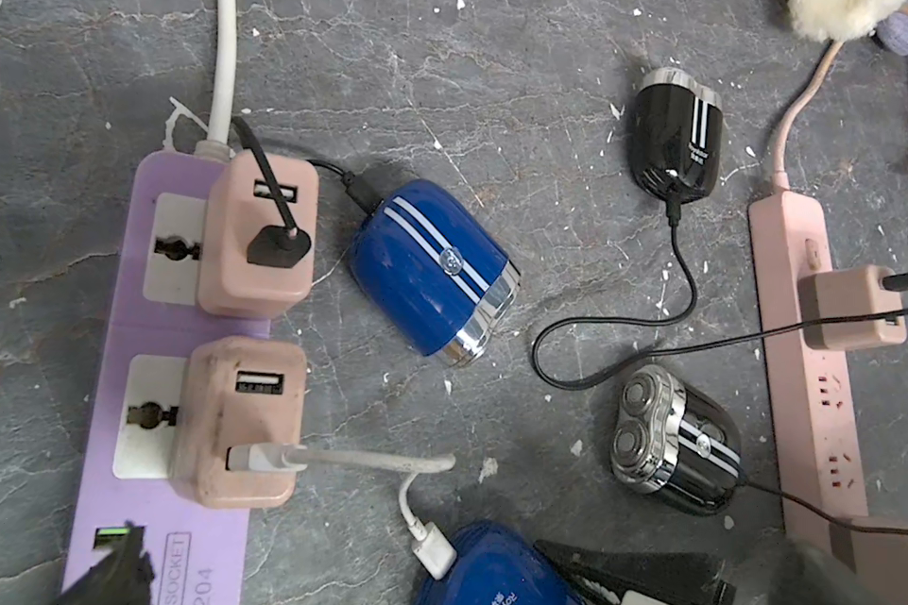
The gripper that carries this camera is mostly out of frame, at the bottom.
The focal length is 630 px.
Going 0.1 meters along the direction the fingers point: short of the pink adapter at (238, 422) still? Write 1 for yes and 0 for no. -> 0
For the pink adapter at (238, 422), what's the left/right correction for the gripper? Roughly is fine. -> 6 centimeters to the left
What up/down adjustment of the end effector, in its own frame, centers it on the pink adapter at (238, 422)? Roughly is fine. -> 3 centimeters down
